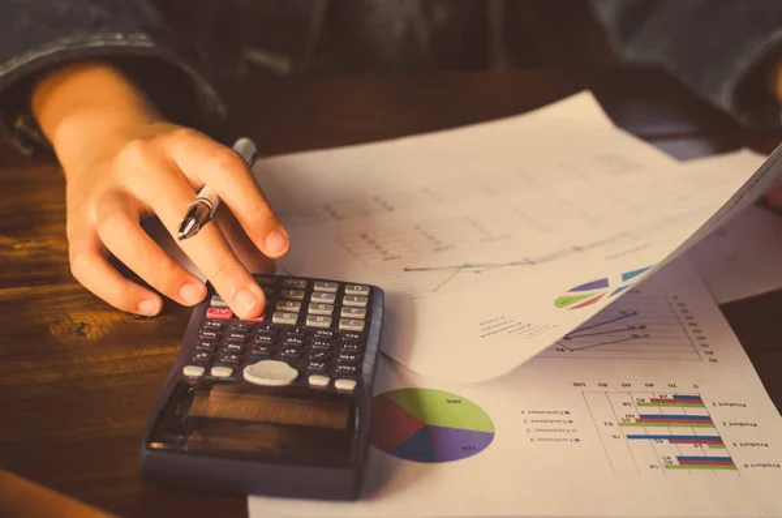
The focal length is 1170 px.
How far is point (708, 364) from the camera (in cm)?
52.2
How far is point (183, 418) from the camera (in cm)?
45.3
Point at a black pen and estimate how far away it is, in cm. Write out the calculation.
Pixel: (210, 196)
Edges: (180, 240), (252, 141)
Size in pixels = √((252 − 180)² + (240 − 141)²) = 122 px
Physical size ≈ 5.4 cm
Distance = focal length × physical size ÷ size in pixels = 1170 × 5.4 ÷ 122 = 51.8 cm
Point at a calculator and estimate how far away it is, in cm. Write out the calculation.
Pixel: (270, 394)
Edges: (153, 483), (382, 303)
Size in pixels = √((382 − 153)² + (483 − 303)²) = 291 px
Physical size ≈ 11.5 cm
Distance = focal length × physical size ÷ size in pixels = 1170 × 11.5 ÷ 291 = 46.2 cm
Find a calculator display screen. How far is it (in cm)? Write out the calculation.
Pixel: (258, 424)
Edges: (159, 419), (352, 429)
Size in pixels = √((352 − 159)² + (429 − 419)²) = 193 px
Physical size ≈ 7.5 cm
Distance = focal length × physical size ÷ size in pixels = 1170 × 7.5 ÷ 193 = 45.5 cm
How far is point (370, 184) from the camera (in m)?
0.653
